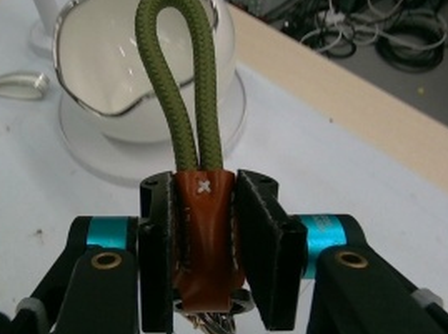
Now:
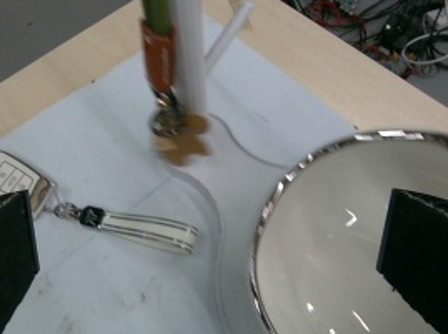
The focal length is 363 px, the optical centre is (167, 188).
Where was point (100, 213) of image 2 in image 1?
out of view
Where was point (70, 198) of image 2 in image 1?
out of view
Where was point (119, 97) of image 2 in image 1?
[4, 13]
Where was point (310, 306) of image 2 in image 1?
hidden
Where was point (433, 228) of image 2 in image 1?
on the gripper
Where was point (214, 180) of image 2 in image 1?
hidden
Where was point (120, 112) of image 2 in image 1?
[4, 22]
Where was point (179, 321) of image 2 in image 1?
[32, 139]
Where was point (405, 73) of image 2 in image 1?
hidden
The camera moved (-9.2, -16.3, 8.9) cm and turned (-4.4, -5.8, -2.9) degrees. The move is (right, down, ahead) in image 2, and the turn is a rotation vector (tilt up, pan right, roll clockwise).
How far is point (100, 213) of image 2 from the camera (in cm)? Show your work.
Match in image 1: out of view, so can't triangulate
Depth by eye ≈ 27.1 cm
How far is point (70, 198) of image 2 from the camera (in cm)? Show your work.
Match in image 1: out of view, so can't triangulate
Depth by eye ≈ 29.0 cm
